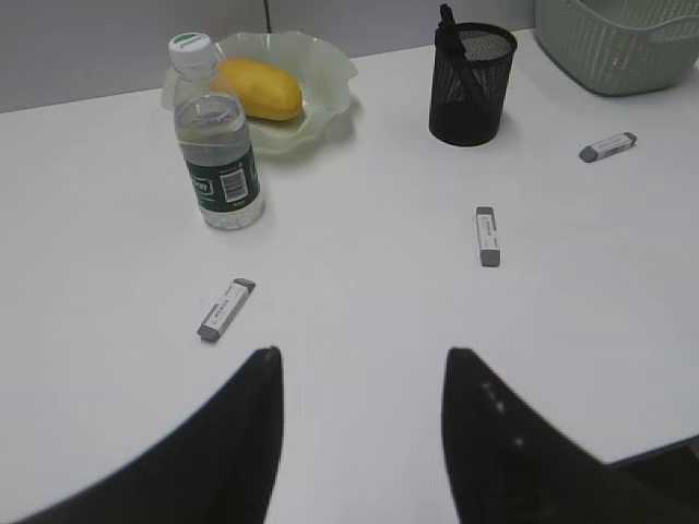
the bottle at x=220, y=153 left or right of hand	left
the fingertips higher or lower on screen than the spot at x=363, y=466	higher
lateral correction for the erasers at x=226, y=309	left
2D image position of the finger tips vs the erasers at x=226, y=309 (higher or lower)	lower
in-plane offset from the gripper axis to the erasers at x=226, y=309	left: 10.3 cm and down: 13.1 cm
